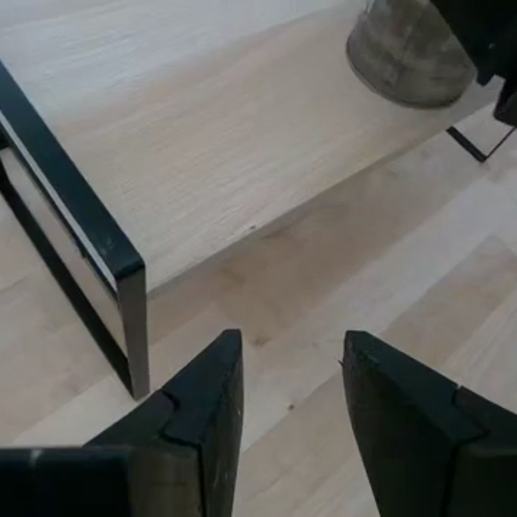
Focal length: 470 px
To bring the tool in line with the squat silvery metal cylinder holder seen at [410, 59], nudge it right.
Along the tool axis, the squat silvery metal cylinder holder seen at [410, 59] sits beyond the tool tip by 6.7 in.
